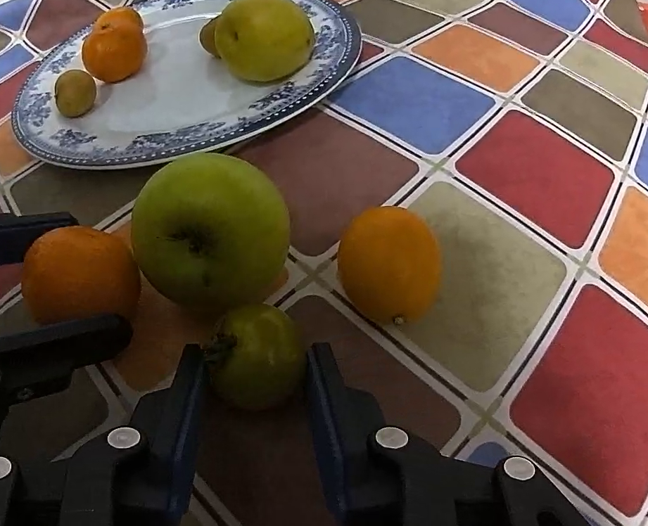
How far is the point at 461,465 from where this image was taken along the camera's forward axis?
0.08 metres

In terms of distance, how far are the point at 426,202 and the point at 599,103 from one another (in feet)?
0.53

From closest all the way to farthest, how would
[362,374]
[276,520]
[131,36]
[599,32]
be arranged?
[276,520] < [362,374] < [131,36] < [599,32]

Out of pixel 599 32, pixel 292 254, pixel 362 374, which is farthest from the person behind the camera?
pixel 599 32

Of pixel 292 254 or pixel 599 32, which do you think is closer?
pixel 292 254

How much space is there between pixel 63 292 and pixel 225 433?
0.213 ft

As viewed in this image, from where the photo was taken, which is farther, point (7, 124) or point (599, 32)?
point (599, 32)

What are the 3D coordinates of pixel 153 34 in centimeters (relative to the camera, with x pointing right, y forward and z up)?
(-11.8, 26.3, 16.5)

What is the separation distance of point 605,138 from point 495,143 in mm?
78

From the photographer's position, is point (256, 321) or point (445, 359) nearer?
point (256, 321)

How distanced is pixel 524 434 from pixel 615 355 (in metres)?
0.05

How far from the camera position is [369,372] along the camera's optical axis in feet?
0.44

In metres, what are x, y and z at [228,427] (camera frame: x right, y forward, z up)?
(-0.028, 0.123, -0.050)

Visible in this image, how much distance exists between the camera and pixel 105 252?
0.394 feet

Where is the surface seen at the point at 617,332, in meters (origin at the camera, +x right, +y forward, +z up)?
(0.115, 0.139, -0.028)

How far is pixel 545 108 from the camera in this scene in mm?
214

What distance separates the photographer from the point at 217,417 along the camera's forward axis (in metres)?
0.12

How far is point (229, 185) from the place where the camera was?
4.51 inches

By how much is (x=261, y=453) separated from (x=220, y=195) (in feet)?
0.25

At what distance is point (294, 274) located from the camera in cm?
15.4

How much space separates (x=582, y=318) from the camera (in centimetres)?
14.3

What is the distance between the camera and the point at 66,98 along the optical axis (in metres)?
0.20

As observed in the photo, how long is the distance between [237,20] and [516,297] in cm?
17.8
